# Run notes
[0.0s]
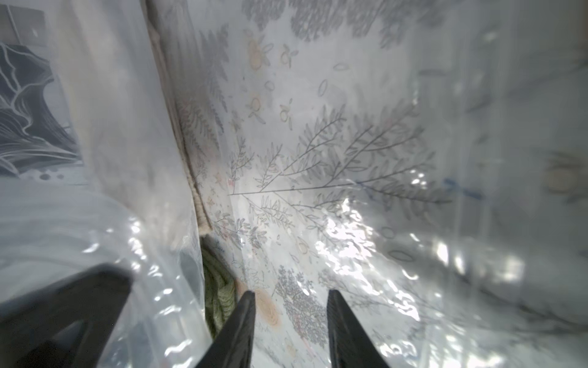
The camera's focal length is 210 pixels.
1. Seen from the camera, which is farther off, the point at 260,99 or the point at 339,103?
the point at 260,99
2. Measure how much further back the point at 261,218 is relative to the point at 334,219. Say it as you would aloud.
five centimetres
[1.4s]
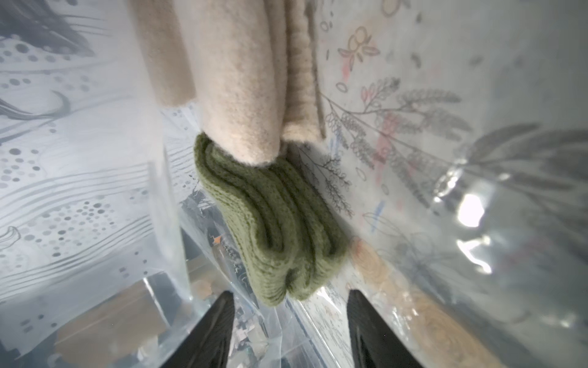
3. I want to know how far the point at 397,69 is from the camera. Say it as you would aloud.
seven centimetres
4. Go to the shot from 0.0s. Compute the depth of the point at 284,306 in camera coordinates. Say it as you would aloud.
eighteen centimetres
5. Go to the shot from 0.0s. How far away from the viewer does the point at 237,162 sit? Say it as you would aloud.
seventeen centimetres
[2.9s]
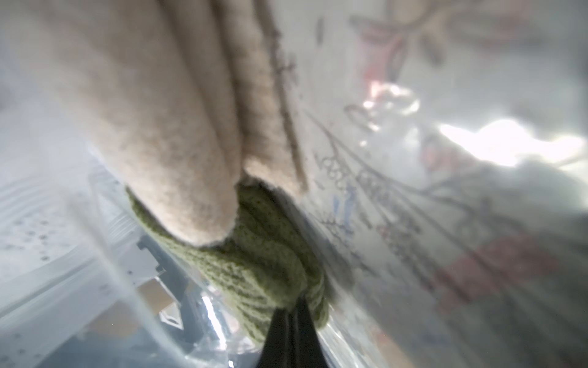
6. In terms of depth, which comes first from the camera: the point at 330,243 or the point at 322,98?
the point at 322,98
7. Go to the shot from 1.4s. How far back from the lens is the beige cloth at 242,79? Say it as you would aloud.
nine centimetres
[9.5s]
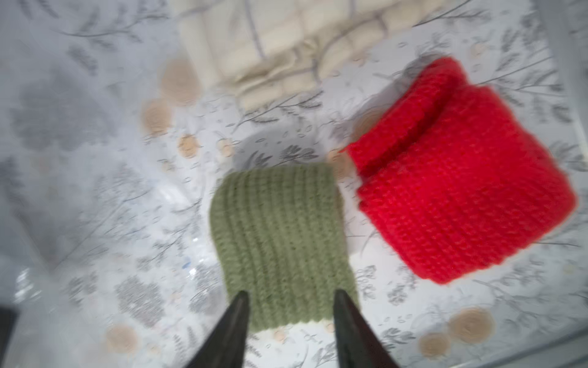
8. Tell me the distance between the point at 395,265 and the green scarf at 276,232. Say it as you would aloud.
thirteen centimetres
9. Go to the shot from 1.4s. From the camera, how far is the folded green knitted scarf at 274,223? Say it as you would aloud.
twelve centimetres
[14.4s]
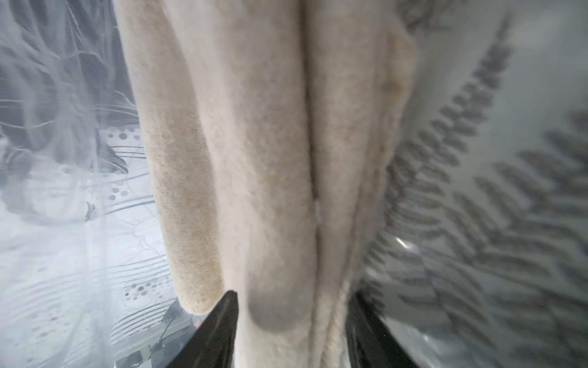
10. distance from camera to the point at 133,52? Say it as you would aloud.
eleven centimetres
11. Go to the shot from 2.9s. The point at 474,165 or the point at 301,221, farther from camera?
the point at 301,221
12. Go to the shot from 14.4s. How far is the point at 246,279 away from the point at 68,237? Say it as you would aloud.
sixty-nine centimetres
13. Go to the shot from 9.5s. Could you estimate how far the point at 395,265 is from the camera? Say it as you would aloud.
twenty centimetres
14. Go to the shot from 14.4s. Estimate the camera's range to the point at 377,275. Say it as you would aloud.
eight centimetres
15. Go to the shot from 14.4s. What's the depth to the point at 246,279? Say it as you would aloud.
nine centimetres
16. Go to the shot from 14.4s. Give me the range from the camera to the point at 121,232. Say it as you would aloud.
fifty-eight centimetres
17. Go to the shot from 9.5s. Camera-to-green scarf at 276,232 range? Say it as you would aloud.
sixteen centimetres
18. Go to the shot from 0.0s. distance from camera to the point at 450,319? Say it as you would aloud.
nine centimetres
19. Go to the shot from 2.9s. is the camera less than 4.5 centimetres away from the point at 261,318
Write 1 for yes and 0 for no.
0
